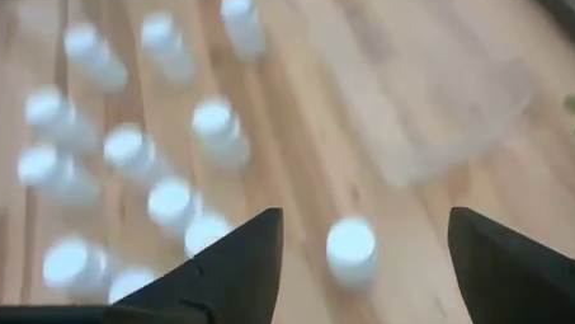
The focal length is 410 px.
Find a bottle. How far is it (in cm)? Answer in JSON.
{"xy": [60, 123], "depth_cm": 40.6}
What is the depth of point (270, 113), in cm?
45.2
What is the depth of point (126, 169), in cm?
37.0
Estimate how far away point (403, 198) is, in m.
0.387
